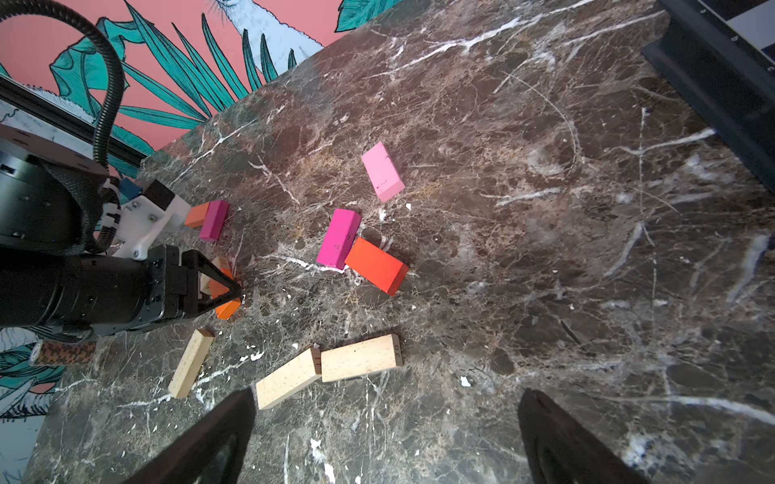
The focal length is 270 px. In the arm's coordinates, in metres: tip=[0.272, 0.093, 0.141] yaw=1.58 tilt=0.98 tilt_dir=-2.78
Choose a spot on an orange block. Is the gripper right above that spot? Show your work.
Orange block: at (372, 263)
Where the gripper would land: (467, 392)
Error right in the picture ≈ -0.073 m
Error up in the picture ≈ 0.102 m
Picture right, in the arm's axes = (cos(yaw), sin(yaw)) = (cos(1.58), sin(1.58)) = (-0.009, 1.000)
Picture up, in the arm's axes = (-sin(yaw), cos(yaw)) = (-1.000, -0.009)
Move = error right * picture right + error up * picture up = -0.073 * (-0.009, 1.000) + 0.102 * (-1.000, -0.009) = (-0.101, -0.074) m
New position = tip + move = (0.272, 0.093) + (-0.101, -0.074) = (0.171, 0.019) m
Length of the move = sqrt((-0.101)^2 + (-0.074)^2) = 0.125 m
Lined up (within 0.02 m)? 0.125 >= 0.02, so no
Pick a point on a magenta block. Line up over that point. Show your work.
Magenta block: at (345, 220)
Where the gripper would land: (467, 392)
Error right in the picture ≈ -0.107 m
Error up in the picture ≈ 0.153 m
Picture right, in the arm's axes = (cos(yaw), sin(yaw)) = (cos(1.58), sin(1.58)) = (-0.009, 1.000)
Picture up, in the arm's axes = (-sin(yaw), cos(yaw)) = (-1.000, -0.009)
Move = error right * picture right + error up * picture up = -0.107 * (-0.009, 1.000) + 0.153 * (-1.000, -0.009) = (-0.152, -0.108) m
New position = tip + move = (0.272, 0.093) + (-0.152, -0.108) = (0.120, -0.015) m
Length of the move = sqrt((-0.152)^2 + (-0.108)^2) = 0.186 m
Lined up to begin with (within 0.02 m)? 0.186 >= 0.02, so no
